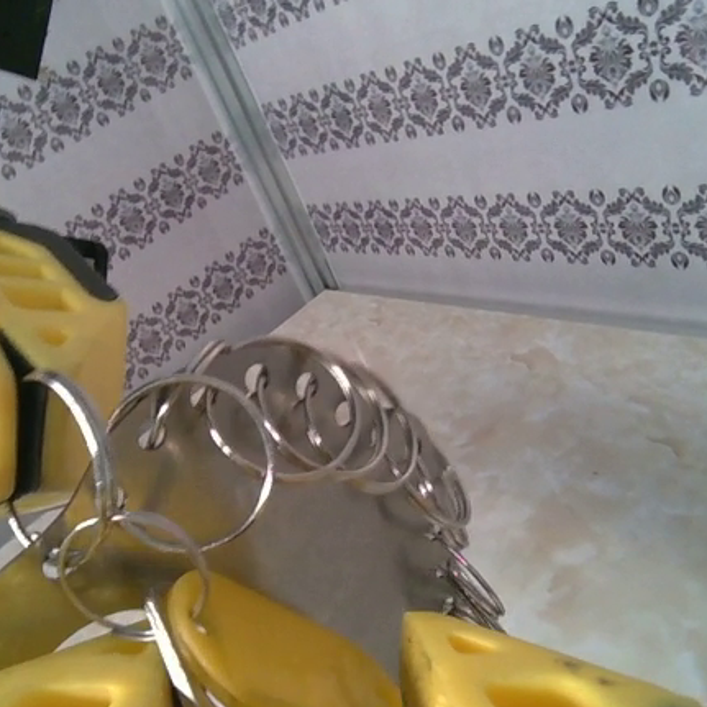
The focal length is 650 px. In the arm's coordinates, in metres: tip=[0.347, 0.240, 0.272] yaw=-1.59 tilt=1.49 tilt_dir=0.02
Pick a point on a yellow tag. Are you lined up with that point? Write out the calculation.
Yellow tag: pixel (281, 671)
Going straight down, the gripper lands at: (302, 645)
Gap right in the picture ~ -0.002 m
Gap up in the picture ~ -0.004 m
Picture right, in the arm's axes = (cos(yaw), sin(yaw)) = (cos(-1.59), sin(-1.59)) = (-0.019, -1.000)
Picture up, in the arm's axes = (-sin(yaw), cos(yaw)) = (1.000, -0.019)
Move = gap right * picture right + gap up * picture up = -0.002 * (-0.019, -1.000) + (-0.004) * (1.000, -0.019) = (-0.004, 0.002) m
New position = tip + move = (0.347, 0.240) + (-0.004, 0.002) = (0.343, 0.242) m
Length of the move = sqrt((-0.004)**2 + 0.002**2) = 0.004 m
Lined up (within 0.02 m)? 0.004 < 0.02, so yes
